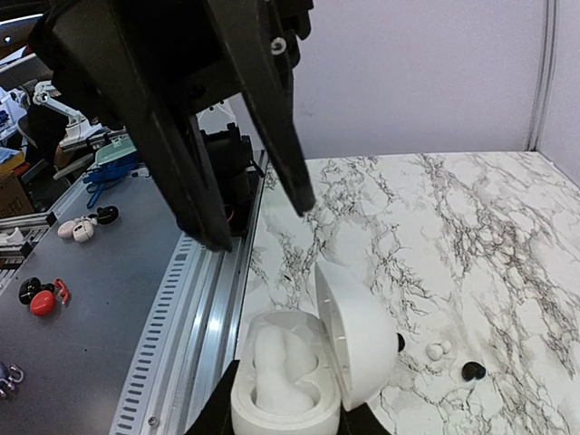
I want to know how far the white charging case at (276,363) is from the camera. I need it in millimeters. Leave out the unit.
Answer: 74
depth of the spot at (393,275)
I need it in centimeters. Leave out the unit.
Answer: 38.5
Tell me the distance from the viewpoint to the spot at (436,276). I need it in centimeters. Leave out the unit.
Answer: 37.1
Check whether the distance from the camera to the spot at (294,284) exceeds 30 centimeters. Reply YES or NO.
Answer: YES
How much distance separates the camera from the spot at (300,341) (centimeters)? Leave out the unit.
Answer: 8.7
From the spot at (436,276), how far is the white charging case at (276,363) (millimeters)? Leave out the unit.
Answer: 362
